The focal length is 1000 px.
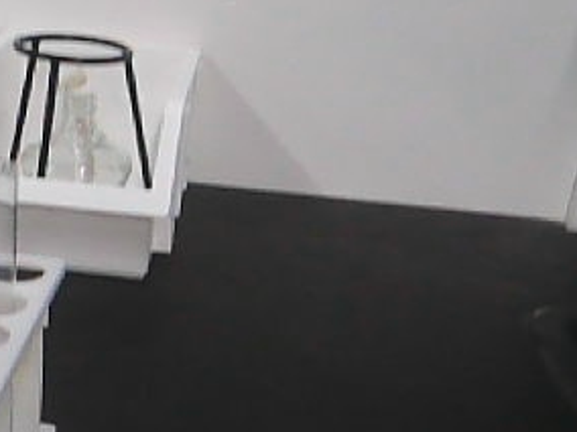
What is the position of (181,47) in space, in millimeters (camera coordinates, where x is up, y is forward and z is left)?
(134, 806, 85)

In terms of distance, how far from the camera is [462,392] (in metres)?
0.56

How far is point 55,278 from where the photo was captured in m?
0.40

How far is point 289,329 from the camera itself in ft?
1.97

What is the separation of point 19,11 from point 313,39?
233 millimetres

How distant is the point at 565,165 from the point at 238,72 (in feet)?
0.89

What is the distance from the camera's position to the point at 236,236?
0.74 meters

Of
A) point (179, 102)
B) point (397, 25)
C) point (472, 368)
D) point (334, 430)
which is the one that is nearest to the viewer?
point (334, 430)

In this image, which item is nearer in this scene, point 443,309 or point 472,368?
point 472,368

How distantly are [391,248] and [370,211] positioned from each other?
0.08m

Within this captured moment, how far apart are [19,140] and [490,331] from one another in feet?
1.18

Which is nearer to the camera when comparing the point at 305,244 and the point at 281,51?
the point at 305,244

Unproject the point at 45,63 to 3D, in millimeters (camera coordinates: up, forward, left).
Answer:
(106, 696, 168)

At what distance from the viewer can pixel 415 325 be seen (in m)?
0.63

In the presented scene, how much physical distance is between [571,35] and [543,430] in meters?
0.38

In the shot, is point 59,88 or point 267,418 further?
point 59,88

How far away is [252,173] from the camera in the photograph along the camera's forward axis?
84.3 cm

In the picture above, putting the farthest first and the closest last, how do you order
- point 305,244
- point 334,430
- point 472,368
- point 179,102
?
point 305,244 > point 179,102 > point 472,368 > point 334,430

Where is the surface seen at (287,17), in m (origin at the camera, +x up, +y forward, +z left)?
(0.154, 0.799, 0.002)

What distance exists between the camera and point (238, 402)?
51.0 centimetres

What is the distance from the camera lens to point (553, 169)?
33.30 inches

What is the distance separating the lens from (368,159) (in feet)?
2.76

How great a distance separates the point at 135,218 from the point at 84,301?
0.06m
